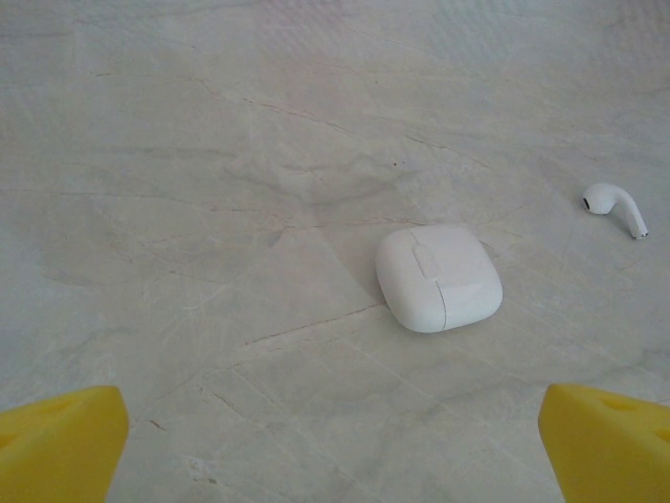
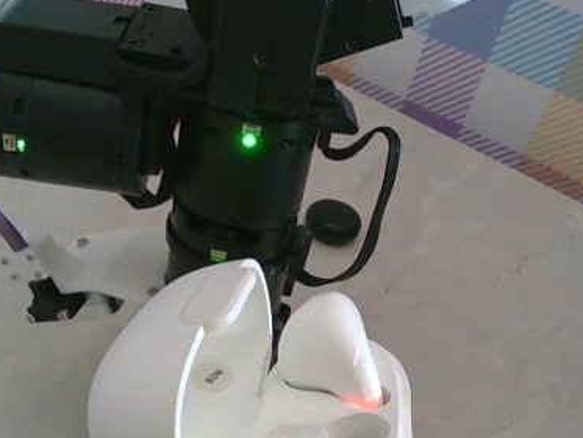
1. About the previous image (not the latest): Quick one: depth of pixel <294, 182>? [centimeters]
about 21.0 centimeters
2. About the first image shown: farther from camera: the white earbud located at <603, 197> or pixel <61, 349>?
the white earbud located at <603, 197>
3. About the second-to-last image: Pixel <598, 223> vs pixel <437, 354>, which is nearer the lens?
pixel <437, 354>
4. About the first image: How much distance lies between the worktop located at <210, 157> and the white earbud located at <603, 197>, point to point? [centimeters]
about 20.2 centimeters
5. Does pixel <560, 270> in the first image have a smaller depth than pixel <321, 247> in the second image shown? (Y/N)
Y
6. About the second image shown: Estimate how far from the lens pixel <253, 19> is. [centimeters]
about 19.4 centimeters
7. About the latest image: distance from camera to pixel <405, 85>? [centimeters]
about 84.9 centimeters
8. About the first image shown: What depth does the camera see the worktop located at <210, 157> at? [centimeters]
about 21.9 centimeters
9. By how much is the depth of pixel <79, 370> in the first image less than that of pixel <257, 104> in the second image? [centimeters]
6.6 centimeters
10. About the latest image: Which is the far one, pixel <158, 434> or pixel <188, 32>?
pixel <188, 32>
